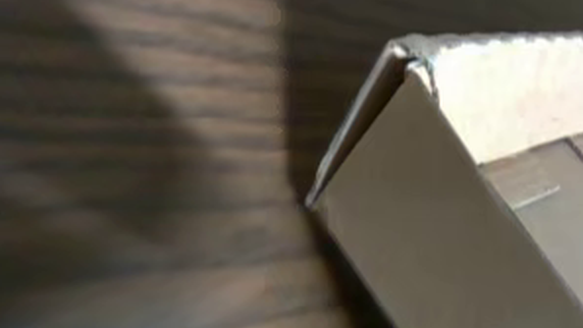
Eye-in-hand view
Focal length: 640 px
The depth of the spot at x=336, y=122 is 0.148 m.
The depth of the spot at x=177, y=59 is 0.121 m.
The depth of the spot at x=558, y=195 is 0.185 m.
